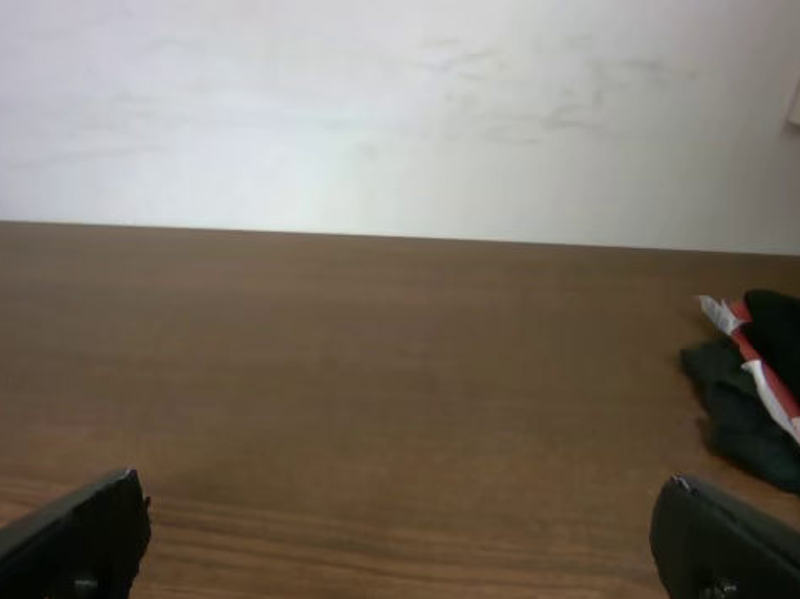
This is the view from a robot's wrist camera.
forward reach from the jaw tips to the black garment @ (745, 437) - 20.1 cm
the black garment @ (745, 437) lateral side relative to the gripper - Right
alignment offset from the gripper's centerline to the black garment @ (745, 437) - Right 21.5 cm / down 14.6 cm
